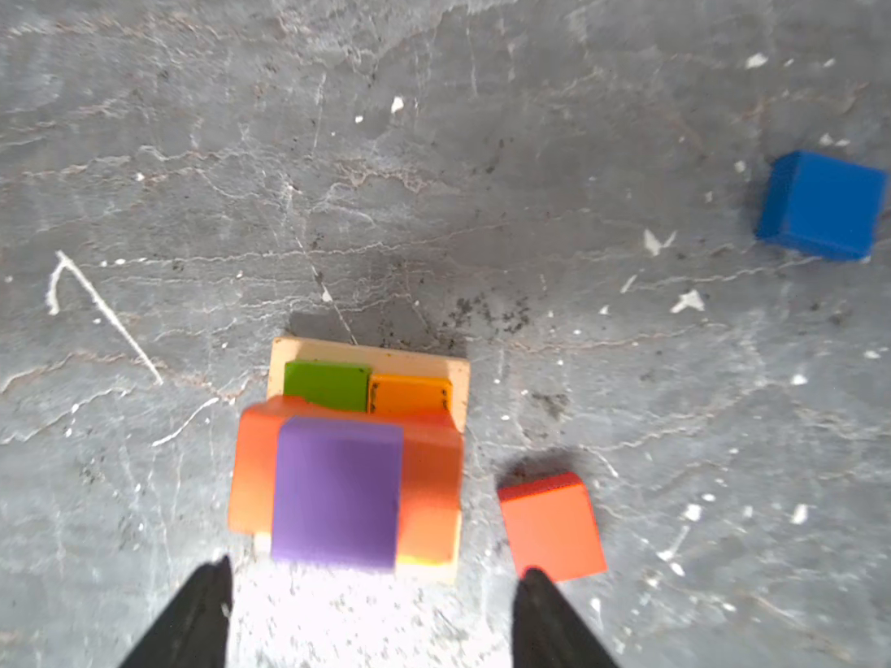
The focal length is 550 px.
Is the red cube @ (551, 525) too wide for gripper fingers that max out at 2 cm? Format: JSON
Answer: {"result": true}
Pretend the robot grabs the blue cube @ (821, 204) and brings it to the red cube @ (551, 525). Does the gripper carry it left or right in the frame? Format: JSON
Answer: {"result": "left"}
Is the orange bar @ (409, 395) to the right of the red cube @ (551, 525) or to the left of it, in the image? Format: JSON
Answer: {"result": "left"}
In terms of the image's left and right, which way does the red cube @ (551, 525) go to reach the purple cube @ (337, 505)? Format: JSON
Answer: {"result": "left"}
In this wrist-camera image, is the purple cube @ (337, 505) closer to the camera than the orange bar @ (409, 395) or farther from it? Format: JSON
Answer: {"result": "closer"}
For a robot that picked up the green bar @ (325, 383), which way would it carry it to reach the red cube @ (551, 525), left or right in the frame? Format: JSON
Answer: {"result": "right"}
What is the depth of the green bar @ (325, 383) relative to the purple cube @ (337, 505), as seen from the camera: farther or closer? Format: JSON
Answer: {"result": "farther"}
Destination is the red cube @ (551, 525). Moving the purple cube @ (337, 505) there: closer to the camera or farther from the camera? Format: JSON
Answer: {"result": "farther"}
